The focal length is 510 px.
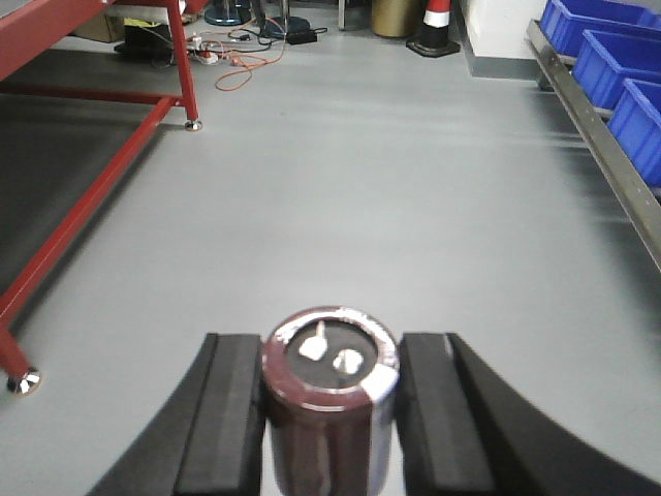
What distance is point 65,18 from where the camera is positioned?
1.354m

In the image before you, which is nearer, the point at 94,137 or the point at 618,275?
the point at 618,275

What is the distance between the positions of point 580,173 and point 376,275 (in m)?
1.047

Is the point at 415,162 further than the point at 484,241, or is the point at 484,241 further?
the point at 415,162

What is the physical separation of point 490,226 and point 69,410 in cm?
139.0

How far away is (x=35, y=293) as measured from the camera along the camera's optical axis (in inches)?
59.31

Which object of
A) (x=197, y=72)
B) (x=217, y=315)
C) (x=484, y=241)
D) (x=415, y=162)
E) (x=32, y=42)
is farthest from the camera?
(x=197, y=72)

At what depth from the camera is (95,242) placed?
1676mm

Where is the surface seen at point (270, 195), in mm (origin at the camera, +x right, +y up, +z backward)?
(-220, 131, -1894)

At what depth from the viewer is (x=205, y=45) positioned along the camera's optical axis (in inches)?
110.68

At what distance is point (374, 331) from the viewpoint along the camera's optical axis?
11.6 cm

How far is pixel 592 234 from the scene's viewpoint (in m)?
1.796

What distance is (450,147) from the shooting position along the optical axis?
86.11 inches

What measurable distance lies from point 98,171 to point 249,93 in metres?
0.843

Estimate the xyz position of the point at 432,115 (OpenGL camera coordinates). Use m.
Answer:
(0.478, 0.541, -2.387)

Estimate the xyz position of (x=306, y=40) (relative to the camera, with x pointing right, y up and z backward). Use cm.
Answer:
(-13.5, 110.3, -297.3)

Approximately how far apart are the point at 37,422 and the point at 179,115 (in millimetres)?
1458

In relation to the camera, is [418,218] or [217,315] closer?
[217,315]

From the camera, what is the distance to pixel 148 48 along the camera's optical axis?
8.744 ft

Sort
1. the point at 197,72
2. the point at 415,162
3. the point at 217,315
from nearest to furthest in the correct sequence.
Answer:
the point at 217,315 < the point at 415,162 < the point at 197,72

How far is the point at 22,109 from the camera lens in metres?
2.290

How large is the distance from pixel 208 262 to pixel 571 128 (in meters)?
1.731

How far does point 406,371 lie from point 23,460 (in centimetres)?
133.4
